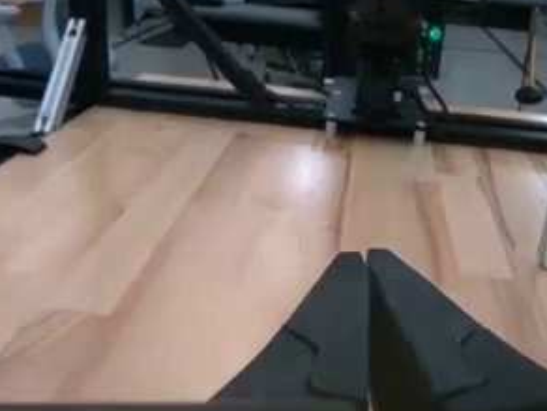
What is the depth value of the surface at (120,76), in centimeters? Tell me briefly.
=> The camera sees the surface at (120,76) at a depth of 84.6 centimeters.
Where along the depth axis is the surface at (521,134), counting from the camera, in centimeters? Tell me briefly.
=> Seen from the camera, the surface at (521,134) lies at a depth of 72.9 centimeters.
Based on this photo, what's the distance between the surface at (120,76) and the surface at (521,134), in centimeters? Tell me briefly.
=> The surface at (120,76) and the surface at (521,134) sit about 53.6 centimeters from each other.
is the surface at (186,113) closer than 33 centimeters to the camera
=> no
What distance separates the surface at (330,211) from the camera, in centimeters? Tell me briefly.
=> The surface at (330,211) is at a depth of 54.4 centimeters.
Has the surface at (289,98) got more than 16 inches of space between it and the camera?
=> yes
